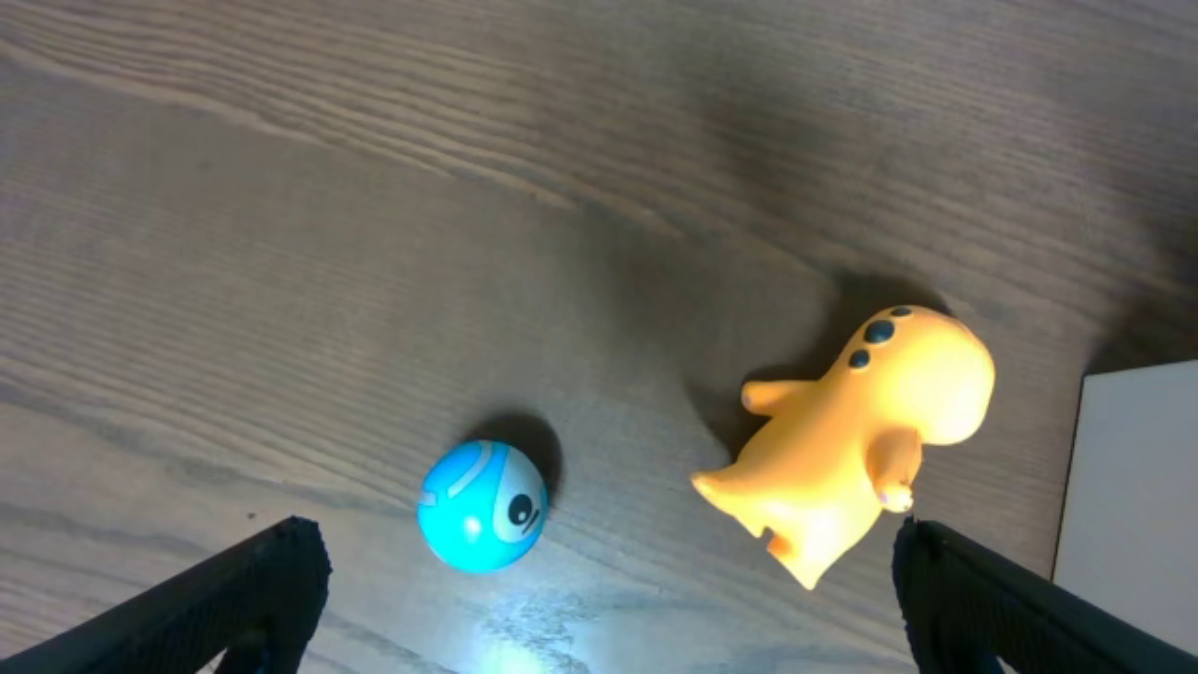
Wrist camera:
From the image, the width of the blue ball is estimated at 0.057 meters.
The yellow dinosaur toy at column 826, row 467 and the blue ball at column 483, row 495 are 0.146 meters apart.
